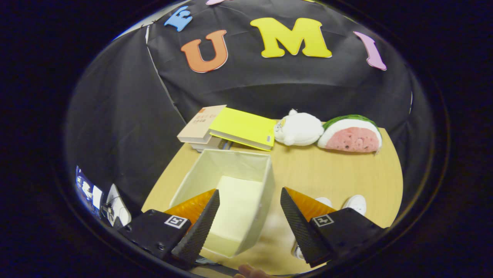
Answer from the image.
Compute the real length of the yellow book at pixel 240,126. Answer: I'd guess 267 mm.
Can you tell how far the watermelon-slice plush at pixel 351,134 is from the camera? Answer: I'd say 317 mm.
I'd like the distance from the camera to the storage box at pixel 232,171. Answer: It's roughly 397 mm from the lens.
